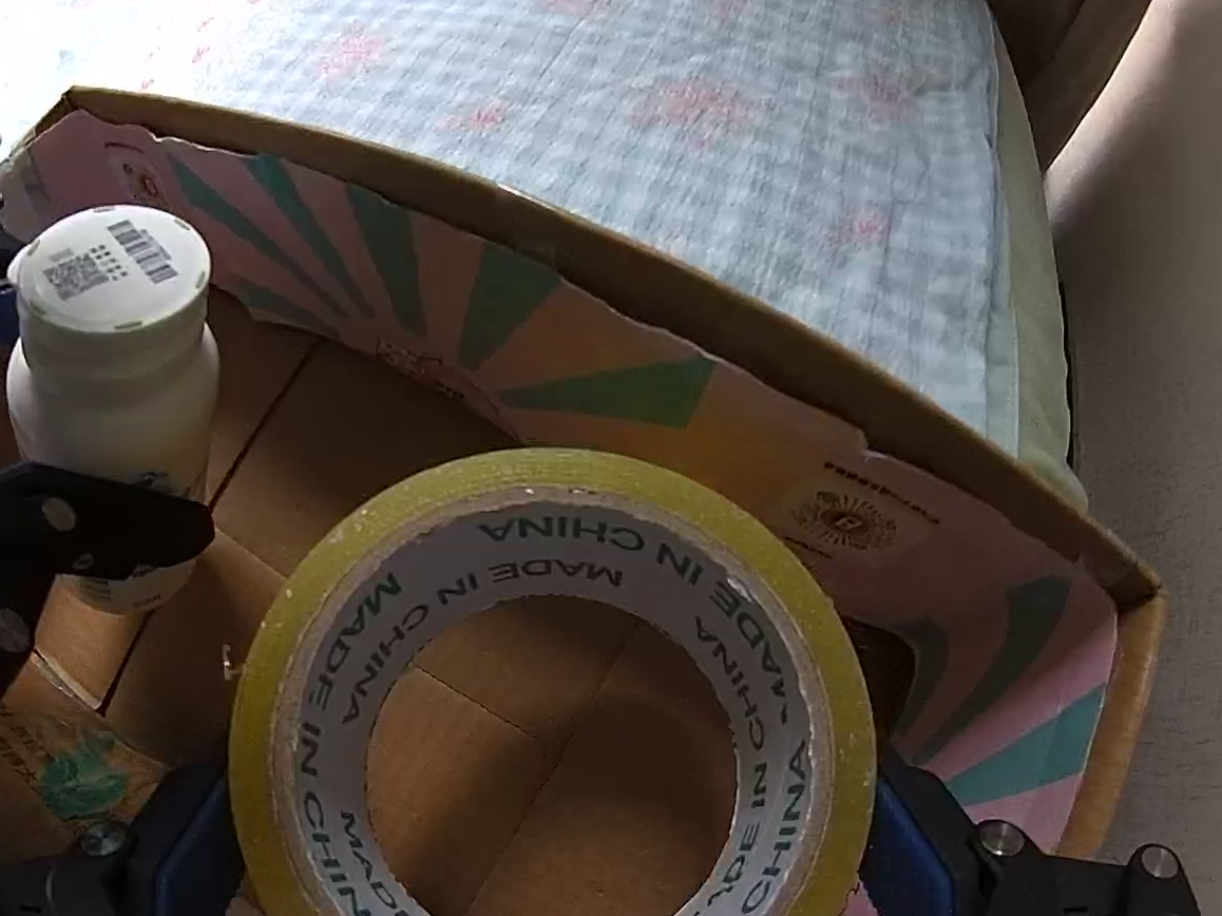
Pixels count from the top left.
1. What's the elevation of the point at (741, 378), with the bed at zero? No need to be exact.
9 centimetres
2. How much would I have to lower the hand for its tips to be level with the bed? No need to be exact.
5 centimetres
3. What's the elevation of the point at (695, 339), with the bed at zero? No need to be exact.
9 centimetres
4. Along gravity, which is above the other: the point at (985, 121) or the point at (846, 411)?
the point at (846, 411)
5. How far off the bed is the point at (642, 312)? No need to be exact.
9 centimetres
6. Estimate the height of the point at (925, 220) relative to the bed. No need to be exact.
0 centimetres
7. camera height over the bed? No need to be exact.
19 centimetres
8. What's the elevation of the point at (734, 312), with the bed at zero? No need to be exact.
10 centimetres
